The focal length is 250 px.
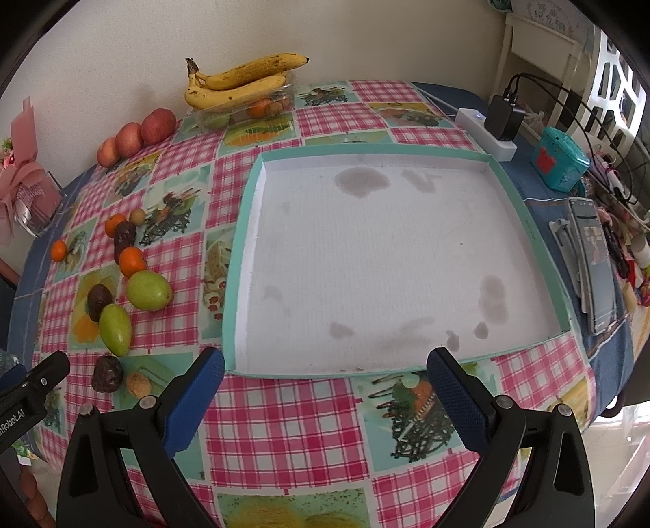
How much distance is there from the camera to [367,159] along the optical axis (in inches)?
10.36

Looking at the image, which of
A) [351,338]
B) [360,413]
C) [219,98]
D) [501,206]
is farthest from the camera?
[219,98]

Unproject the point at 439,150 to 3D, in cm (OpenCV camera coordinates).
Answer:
(13.8, -15.4, 24.5)

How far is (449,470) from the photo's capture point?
12.8cm

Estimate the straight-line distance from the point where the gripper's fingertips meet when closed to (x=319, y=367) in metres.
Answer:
0.057

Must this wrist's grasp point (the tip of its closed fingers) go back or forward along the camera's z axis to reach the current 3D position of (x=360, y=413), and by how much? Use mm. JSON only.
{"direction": "forward", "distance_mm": 32}

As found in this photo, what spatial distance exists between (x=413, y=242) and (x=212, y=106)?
35.4cm

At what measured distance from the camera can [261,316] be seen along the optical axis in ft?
0.652

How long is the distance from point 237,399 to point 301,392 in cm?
5.2

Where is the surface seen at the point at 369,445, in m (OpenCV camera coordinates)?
(0.033, 0.120, 0.149)

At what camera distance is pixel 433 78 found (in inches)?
15.82

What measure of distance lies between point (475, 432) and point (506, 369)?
0.152 m

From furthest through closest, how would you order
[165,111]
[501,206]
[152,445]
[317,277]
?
[165,111], [501,206], [317,277], [152,445]

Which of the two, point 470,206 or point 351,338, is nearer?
point 351,338

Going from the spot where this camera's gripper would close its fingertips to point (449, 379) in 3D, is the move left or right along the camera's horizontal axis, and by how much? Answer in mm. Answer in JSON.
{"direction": "right", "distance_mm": 47}

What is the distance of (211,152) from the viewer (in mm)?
308

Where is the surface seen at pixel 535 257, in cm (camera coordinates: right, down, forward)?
(22.1, -2.3, 19.0)

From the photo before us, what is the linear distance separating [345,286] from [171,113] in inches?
19.83

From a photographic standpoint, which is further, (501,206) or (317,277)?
(501,206)

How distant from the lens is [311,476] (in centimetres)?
13.9

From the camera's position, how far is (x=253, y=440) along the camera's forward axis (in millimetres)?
155

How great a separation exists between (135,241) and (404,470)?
0.379 meters

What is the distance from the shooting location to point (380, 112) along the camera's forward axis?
1.095 ft

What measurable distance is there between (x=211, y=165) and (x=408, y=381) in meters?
0.346

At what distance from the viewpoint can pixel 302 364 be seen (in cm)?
18.0

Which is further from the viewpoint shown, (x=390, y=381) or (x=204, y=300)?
(x=204, y=300)

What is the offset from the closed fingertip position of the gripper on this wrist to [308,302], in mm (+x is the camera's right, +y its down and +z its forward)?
(-14, -18, 72)
